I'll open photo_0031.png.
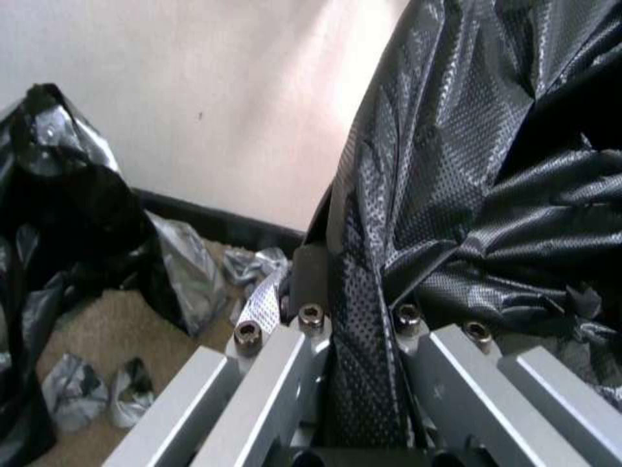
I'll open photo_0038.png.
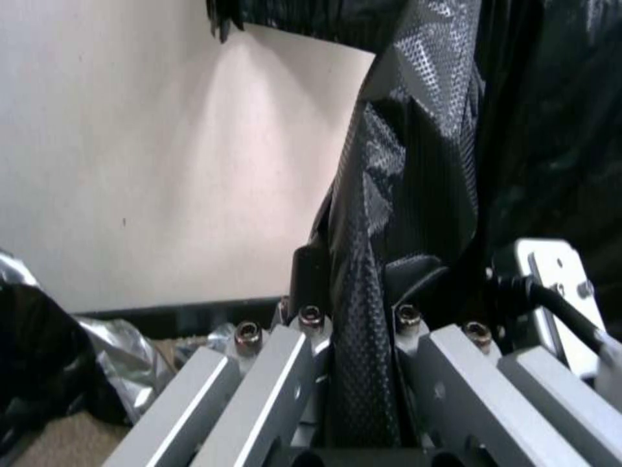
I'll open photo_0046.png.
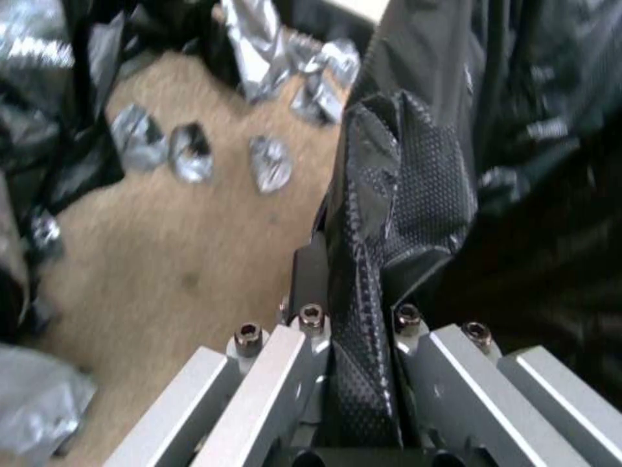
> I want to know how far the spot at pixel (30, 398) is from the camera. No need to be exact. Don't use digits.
Nine inches.
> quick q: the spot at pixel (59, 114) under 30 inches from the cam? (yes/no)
Yes.
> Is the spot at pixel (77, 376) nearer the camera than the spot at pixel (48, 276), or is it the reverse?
The spot at pixel (77, 376).
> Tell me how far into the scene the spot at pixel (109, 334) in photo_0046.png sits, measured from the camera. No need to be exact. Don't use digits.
Twelve inches.
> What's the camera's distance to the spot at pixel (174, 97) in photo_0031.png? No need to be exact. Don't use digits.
Fifteen inches.
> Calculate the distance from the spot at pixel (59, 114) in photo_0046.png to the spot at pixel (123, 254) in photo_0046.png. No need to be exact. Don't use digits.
Four inches.
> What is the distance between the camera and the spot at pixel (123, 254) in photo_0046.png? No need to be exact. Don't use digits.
Twelve inches.
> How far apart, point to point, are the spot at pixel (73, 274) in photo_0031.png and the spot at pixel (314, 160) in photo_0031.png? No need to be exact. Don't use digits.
Twelve inches.
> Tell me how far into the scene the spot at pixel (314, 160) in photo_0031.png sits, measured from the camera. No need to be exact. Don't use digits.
Seventeen inches.
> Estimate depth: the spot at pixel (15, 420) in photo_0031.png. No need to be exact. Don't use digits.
Twelve inches.
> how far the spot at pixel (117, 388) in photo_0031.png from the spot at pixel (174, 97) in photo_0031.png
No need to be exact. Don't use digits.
Ten inches.
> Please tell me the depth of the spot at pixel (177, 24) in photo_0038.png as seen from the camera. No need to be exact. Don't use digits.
Fourteen inches.
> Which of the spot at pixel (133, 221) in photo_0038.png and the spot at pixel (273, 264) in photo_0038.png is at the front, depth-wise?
The spot at pixel (133, 221) in photo_0038.png.
